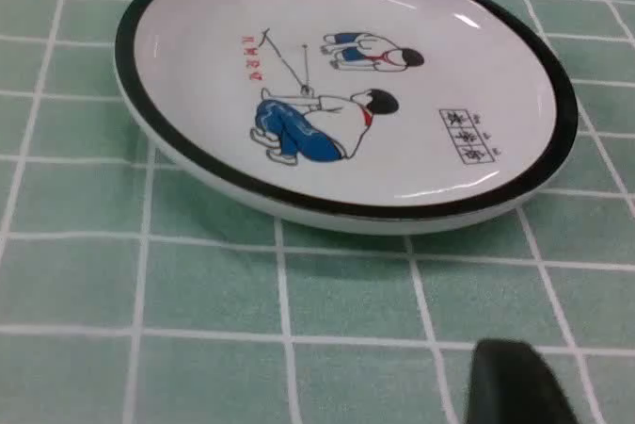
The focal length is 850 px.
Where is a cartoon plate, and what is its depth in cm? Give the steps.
Location: (346, 88)
Opposite edges: (113, 49), (575, 133)
Size in pixels = √((575 - 113)² + (133 - 49)²) = 470 px
Actual size ≈ 19.0 cm
Distance = focal length × actual size / size in pixels = 850 × 19.0 / 470 = 34.4 cm
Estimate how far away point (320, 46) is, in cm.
39.9
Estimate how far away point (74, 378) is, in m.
0.257
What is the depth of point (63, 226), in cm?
30.2
